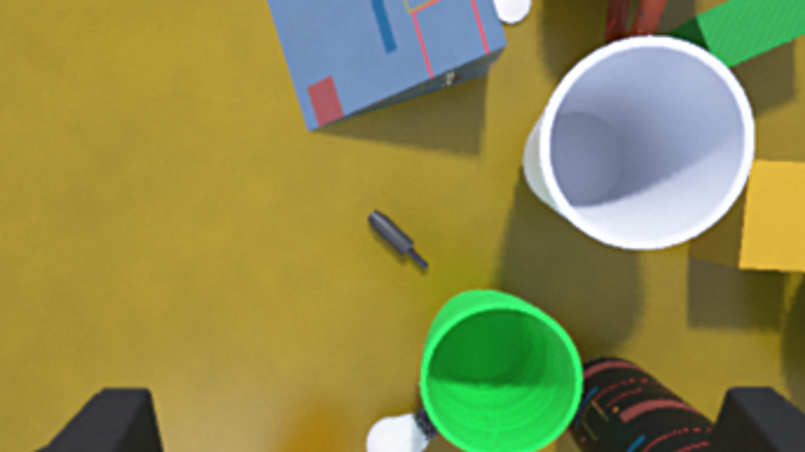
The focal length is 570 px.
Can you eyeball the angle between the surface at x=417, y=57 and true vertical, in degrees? 59 degrees.
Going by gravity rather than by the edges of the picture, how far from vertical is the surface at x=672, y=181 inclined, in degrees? 7 degrees.
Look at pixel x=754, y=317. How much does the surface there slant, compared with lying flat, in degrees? 0 degrees.
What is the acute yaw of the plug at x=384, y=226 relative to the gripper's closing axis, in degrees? 43 degrees.
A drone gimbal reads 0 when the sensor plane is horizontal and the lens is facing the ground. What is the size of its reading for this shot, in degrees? 3 degrees.
